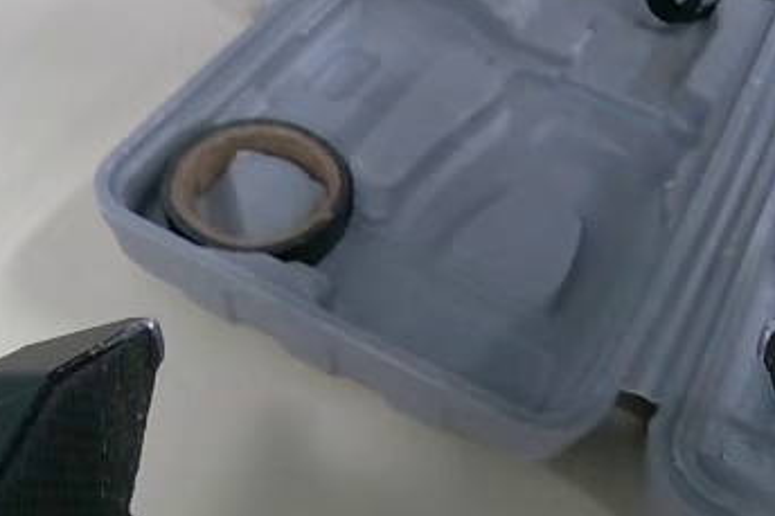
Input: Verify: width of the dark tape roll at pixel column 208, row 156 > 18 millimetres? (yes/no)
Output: Yes.
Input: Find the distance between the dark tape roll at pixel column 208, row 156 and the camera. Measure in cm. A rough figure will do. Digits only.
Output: 21
